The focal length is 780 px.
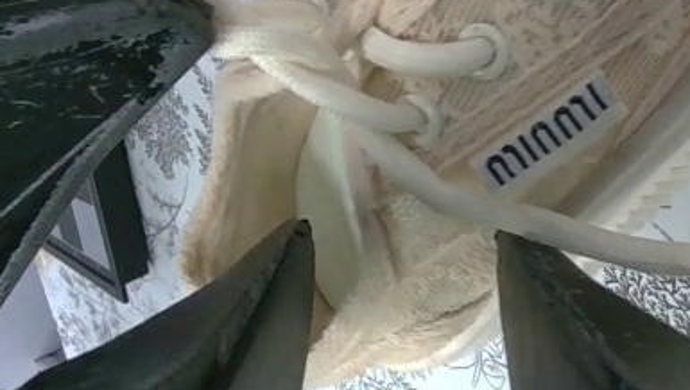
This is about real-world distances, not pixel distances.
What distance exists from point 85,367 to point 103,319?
474 mm

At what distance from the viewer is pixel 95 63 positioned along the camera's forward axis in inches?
4.15

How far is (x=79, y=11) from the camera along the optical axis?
0.100 meters

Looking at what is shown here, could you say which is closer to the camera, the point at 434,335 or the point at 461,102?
the point at 461,102

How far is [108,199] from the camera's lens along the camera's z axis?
15.97 inches

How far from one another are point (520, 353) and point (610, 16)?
0.161 feet

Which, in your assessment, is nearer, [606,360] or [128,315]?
[606,360]

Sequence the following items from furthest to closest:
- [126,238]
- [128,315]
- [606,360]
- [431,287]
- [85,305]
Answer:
[85,305]
[128,315]
[126,238]
[431,287]
[606,360]

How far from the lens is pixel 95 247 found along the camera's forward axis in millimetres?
430

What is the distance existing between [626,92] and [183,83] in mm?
260

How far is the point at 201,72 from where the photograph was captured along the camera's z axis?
0.322 m

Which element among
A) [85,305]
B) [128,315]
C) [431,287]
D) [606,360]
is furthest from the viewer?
[85,305]

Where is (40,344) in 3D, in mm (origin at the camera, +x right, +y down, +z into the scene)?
(-271, 133, 728)

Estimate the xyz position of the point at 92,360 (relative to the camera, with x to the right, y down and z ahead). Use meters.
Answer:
(-0.027, 0.018, 0.087)

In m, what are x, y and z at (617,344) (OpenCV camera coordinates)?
(0.030, 0.017, 0.085)

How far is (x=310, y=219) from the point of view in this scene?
0.145 metres

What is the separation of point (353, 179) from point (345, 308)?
0.028m

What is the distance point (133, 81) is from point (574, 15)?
6.3 centimetres

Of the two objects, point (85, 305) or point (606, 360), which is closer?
point (606, 360)

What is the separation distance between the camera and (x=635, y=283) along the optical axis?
185mm

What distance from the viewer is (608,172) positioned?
0.112m

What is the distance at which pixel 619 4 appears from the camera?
0.339ft

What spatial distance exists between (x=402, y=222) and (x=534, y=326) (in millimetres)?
40
